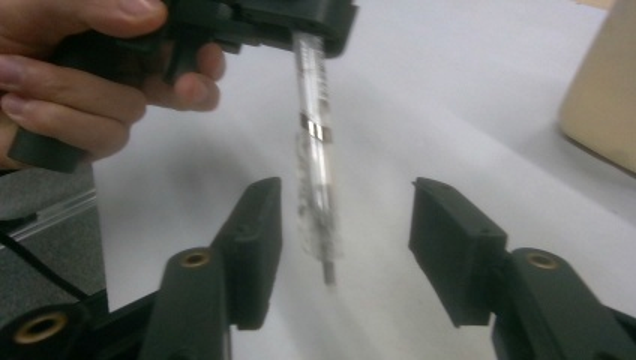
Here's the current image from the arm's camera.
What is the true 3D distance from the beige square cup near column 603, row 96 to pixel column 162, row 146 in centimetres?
30.1 cm
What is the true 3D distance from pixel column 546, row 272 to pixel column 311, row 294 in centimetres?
12.5 cm
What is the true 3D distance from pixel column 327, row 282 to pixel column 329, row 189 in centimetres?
6.8 cm
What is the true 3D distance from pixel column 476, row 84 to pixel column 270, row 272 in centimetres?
26.1 cm
